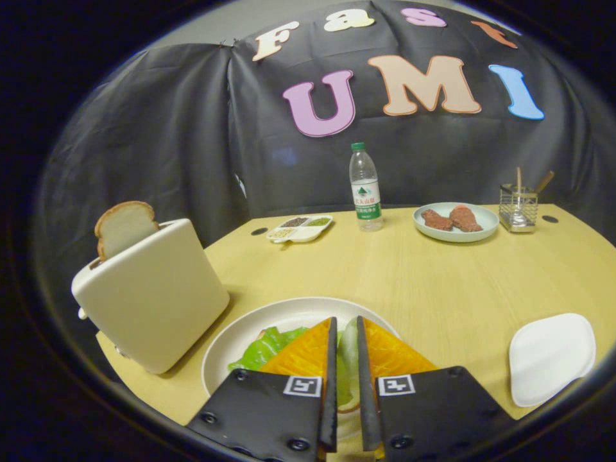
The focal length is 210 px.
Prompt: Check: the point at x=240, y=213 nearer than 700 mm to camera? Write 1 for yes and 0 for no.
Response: 0

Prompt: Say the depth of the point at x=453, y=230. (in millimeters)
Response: 394 mm.

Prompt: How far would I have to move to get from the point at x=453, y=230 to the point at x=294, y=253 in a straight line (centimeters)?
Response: 37.2 cm.

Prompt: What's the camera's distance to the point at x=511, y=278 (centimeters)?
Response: 19.9 cm.

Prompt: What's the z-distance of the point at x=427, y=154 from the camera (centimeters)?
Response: 59.9 cm.

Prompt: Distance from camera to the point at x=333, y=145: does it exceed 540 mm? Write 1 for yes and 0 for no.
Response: 1

